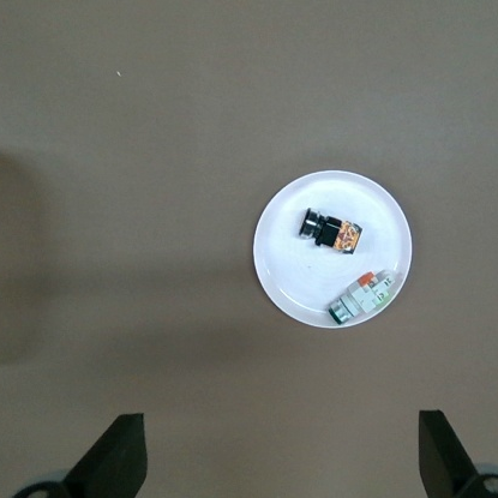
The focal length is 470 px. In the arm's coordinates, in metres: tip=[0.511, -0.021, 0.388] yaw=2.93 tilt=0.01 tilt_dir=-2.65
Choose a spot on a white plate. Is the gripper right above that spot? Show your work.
White plate: at (303, 274)
Where the gripper would land: (298, 265)
Gap right in the picture ≈ 0.005 m
Gap up in the picture ≈ -0.010 m
Picture right, in the arm's axes = (cos(yaw), sin(yaw)) = (cos(2.93), sin(2.93)) = (-0.978, 0.210)
Picture up, in the arm's axes = (-sin(yaw), cos(yaw)) = (-0.210, -0.978)
Move = gap right × picture right + gap up × picture up = 0.005 × (-0.978, 0.210) + (-0.010) × (-0.210, -0.978) = (-0.003, 0.011) m
New position = tip + move = (0.511, -0.021) + (-0.003, 0.011) = (0.508, -0.010) m
Length of the move = √((-0.003)² + 0.011²) = 0.011 m
Lined up (within 0.02 m)? 0.011 < 0.02, so yes
